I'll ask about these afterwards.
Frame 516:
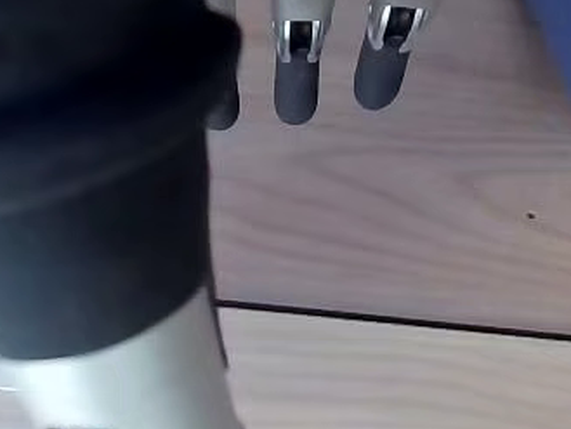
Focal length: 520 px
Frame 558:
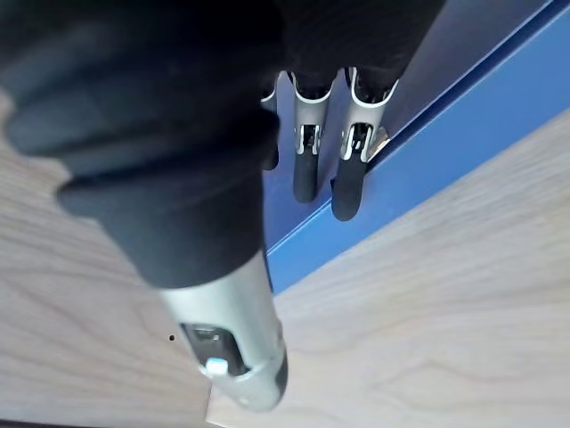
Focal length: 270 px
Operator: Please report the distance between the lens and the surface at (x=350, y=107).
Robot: about 11.2 centimetres
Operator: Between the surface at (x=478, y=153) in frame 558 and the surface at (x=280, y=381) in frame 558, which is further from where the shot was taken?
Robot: the surface at (x=478, y=153) in frame 558
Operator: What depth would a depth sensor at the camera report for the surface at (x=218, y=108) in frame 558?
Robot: about 4.5 centimetres
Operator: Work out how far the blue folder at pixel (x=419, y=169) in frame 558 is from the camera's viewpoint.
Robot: about 12.2 centimetres
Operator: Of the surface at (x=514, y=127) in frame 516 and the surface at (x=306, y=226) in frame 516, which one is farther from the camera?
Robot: the surface at (x=514, y=127) in frame 516
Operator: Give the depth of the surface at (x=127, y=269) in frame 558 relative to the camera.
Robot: about 23.2 centimetres
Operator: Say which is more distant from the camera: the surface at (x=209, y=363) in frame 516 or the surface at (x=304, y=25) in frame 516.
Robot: the surface at (x=304, y=25) in frame 516
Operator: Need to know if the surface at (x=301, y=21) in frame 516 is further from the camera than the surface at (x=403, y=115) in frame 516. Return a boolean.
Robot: false
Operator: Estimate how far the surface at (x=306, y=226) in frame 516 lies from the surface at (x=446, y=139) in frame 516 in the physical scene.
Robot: about 9.9 centimetres
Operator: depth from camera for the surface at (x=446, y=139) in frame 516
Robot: about 30.0 centimetres
